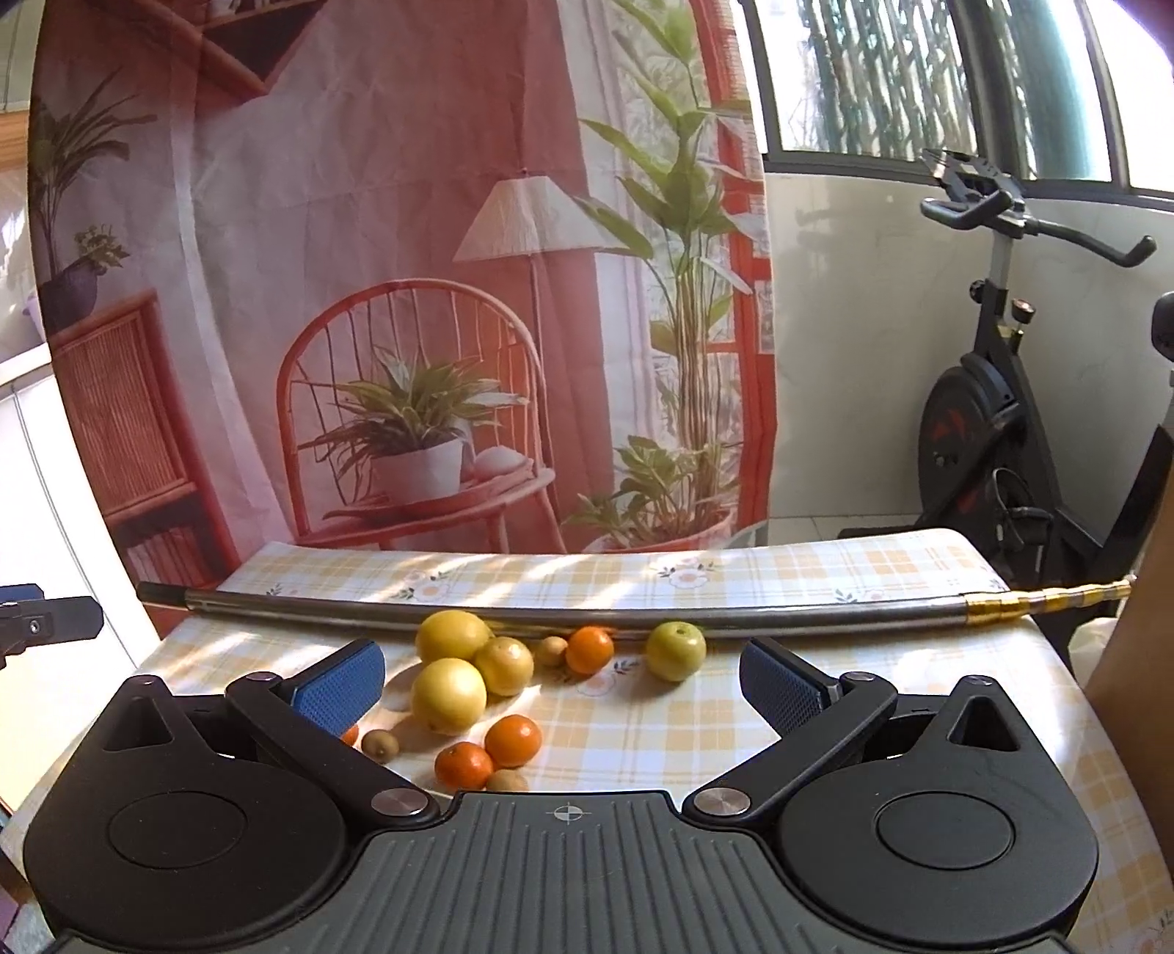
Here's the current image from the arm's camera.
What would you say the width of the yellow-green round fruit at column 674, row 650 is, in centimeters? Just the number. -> 4.5
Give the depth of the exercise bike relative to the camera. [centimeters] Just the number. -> 63.7
